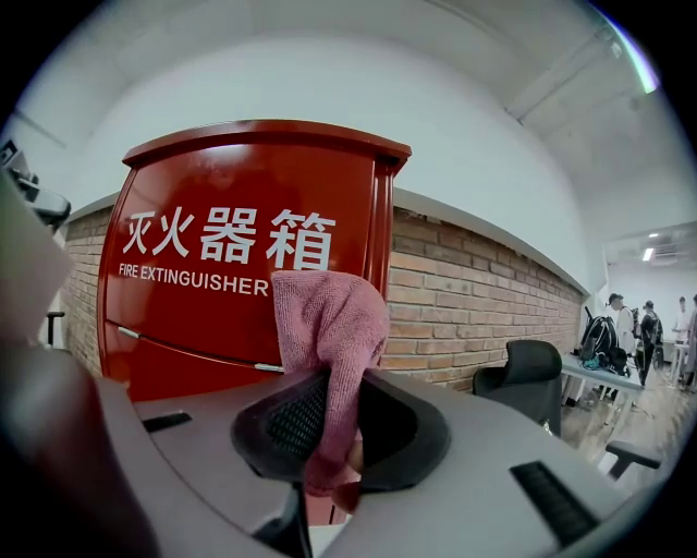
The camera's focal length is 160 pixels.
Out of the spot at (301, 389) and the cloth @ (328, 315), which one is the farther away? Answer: That would be the cloth @ (328, 315).
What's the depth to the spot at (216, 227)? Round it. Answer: 4 inches.
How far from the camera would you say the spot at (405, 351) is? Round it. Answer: Close to 21 inches.
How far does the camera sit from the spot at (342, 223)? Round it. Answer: It's roughly 5 inches from the lens.
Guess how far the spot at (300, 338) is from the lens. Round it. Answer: The depth is 4 inches.
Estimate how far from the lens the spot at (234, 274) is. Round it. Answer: Roughly 4 inches from the viewpoint.
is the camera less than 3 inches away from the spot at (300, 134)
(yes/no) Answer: No
